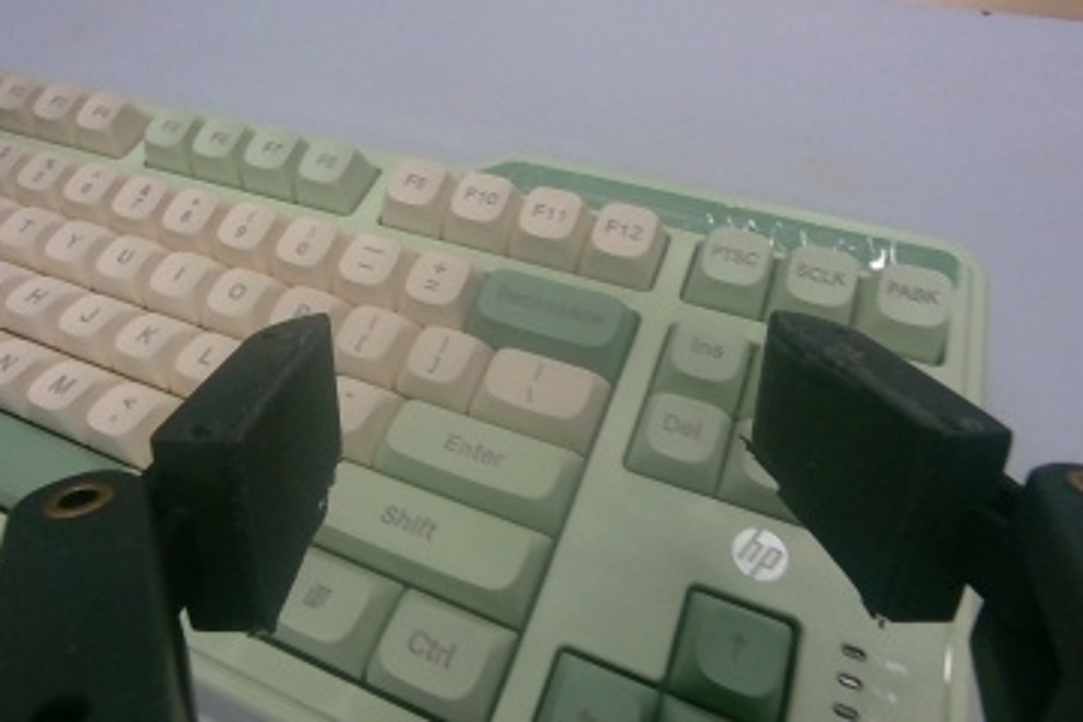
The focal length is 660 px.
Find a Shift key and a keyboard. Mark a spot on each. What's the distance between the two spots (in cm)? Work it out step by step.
Shift key: at (461, 552), depth ≈ 12.1 cm
Keyboard: at (567, 570), depth ≈ 12.4 cm
Difference in the image plane ≈ 2.0 cm
Depth difference = 12.4 − 12.1 = 0.3 cm
Straight-line distance = √(difference in the image plane² + depth difference²) = √(2.0² + 0.3²) = 2.0 cm
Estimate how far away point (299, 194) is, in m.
0.184
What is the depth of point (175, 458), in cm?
6.7
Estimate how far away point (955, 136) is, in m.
0.232
